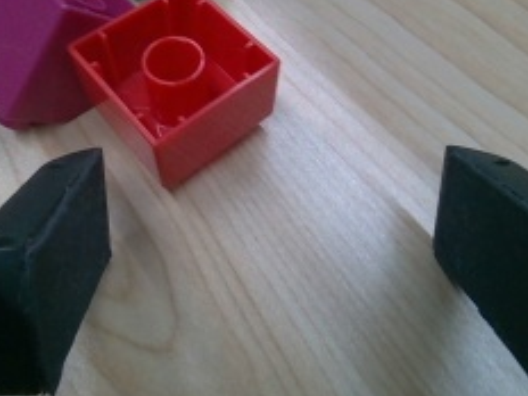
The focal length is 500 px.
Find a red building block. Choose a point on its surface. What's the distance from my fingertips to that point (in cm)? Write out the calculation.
Where the fingertips would meet: at (270, 172), depth ≈ 11.2 cm
Red building block: at (155, 46), depth ≈ 9.6 cm
Forward = object depth - fingertip depth = 9.6 - 11.2 = -1.6 cm
Right of the fingertips ≈ -2.3 cm
Down from the fingertips ≈ -2.5 cm
Total distance = sqrt(forward^2 + right^2 + down^2) = sqrt((-1.6)^2 + (-2.3)^2 + (-2.5)^2) = 3.8 cm
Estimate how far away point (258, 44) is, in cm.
9.4
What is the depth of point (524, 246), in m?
0.067
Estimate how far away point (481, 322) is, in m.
0.098
